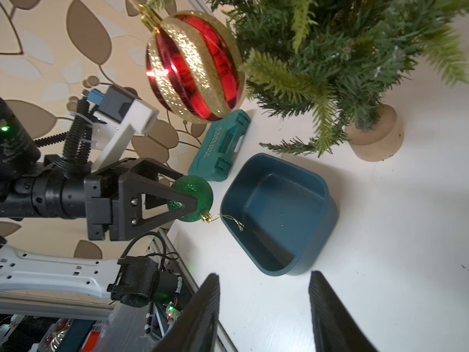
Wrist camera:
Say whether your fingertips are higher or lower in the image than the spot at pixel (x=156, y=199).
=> lower
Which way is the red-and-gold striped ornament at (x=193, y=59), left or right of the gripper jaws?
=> left
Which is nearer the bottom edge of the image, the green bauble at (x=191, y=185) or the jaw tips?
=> the jaw tips
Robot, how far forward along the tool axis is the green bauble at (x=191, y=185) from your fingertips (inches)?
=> 6.7 in
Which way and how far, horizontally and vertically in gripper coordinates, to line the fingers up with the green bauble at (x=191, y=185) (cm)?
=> 9.2 cm to the left and 4.5 cm down
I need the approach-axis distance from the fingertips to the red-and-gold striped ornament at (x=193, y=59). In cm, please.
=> 9.3 cm
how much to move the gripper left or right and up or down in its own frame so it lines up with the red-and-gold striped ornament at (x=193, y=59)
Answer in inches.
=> 1.8 in to the left and 3.7 in up
